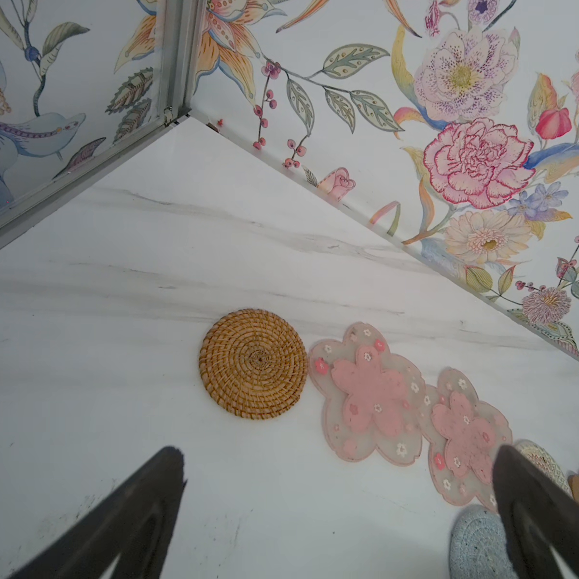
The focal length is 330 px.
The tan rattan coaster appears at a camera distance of 12.7in.
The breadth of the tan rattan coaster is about 4.1in.
